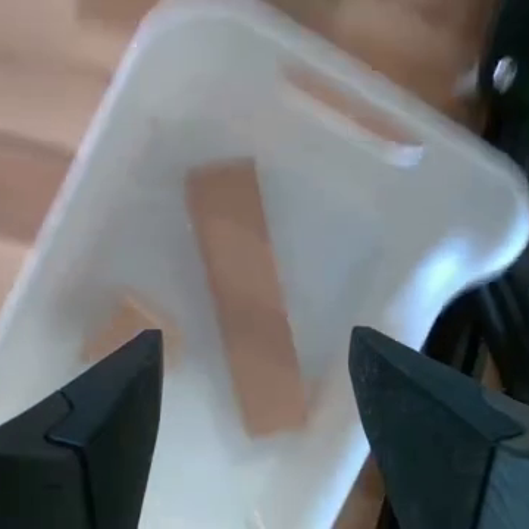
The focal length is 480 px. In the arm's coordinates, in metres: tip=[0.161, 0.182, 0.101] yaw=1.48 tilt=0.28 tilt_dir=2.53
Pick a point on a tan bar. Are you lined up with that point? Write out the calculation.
Tan bar: at (243, 294)
Where the gripper would land: (205, 276)
Gap right in the picture ≈ 0.017 m
Gap up in the picture ≈ -0.009 m
Picture right, in the arm's axes = (cos(yaw), sin(yaw)) = (cos(1.48), sin(1.48)) = (0.091, 0.996)
Picture up, in the arm's axes = (-sin(yaw), cos(yaw)) = (-0.996, 0.091)
Move = gap right × picture right + gap up × picture up = 0.017 × (0.091, 0.996) + (-0.009) × (-0.996, 0.091) = (0.011, 0.016) m
Target = tip + move = (0.161, 0.182) + (0.011, 0.016) = (0.172, 0.198) m
Distance to move = √(0.011² + 0.016²) = 0.019 m
Lined up (within 0.02 m)? 0.019 < 0.02, so yes
